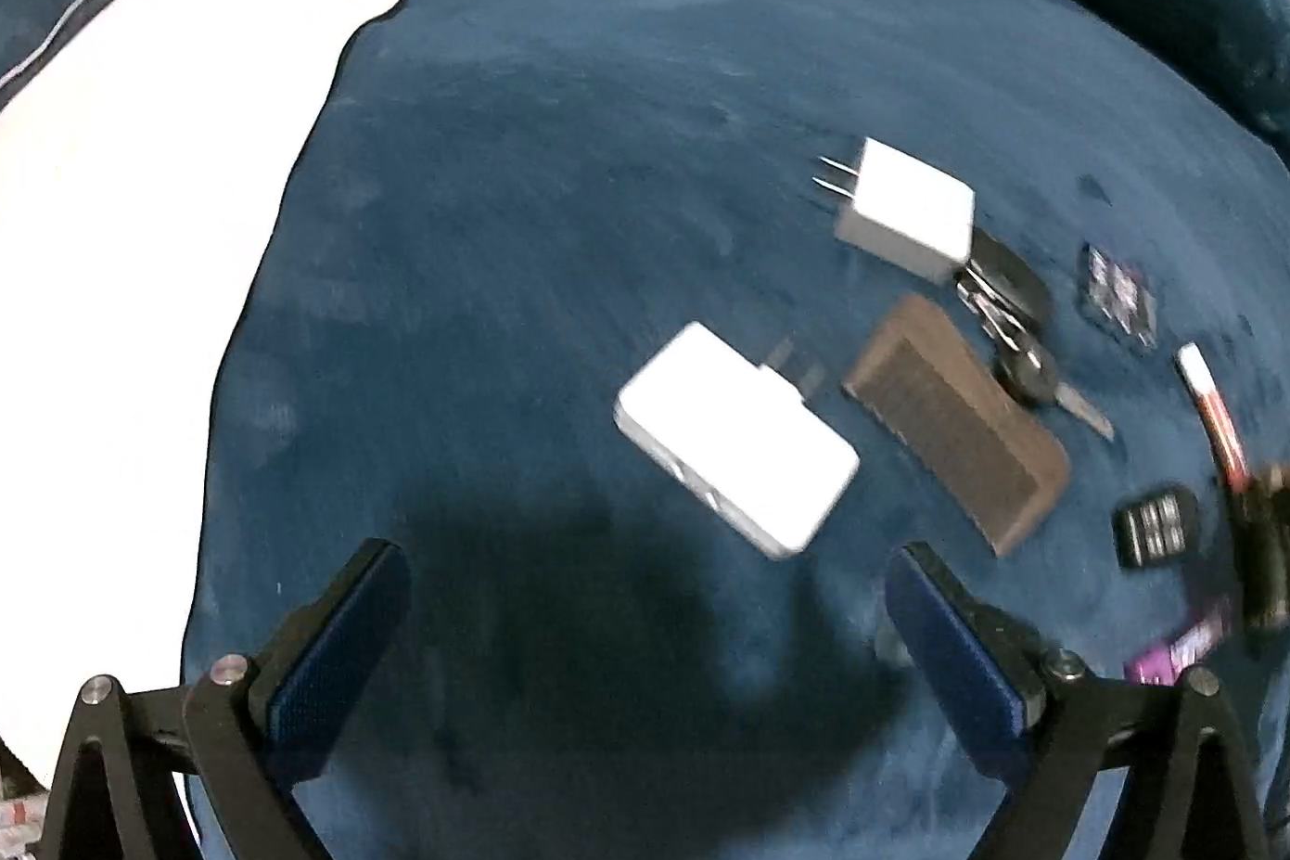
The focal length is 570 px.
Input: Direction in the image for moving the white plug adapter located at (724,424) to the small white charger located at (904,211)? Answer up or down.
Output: Up
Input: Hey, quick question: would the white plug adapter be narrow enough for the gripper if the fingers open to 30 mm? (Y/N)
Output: N
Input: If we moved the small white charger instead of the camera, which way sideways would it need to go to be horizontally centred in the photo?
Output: Left
